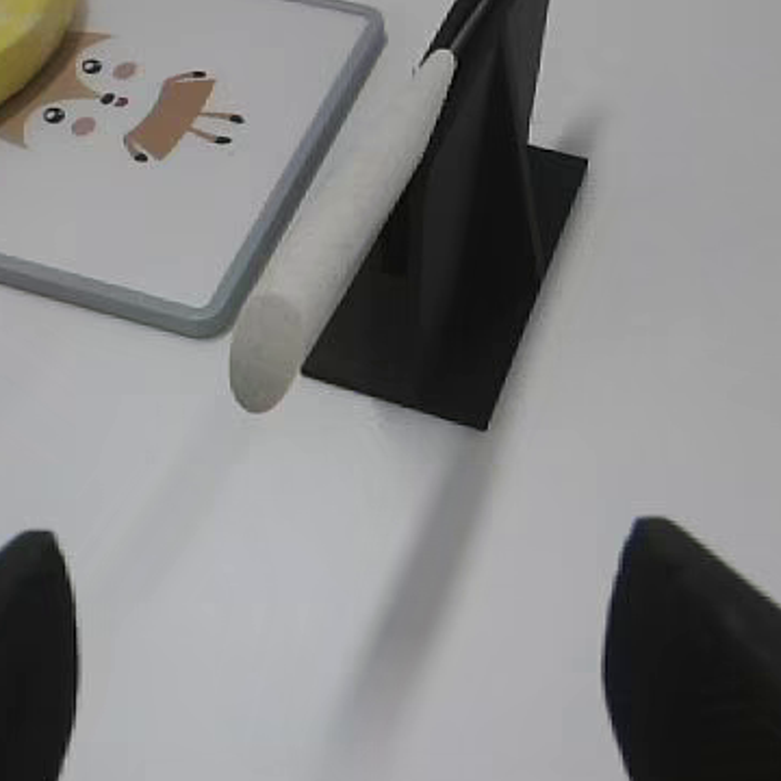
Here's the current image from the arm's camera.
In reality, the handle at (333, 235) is 0.020 m wide.
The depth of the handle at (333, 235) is 0.268 m.
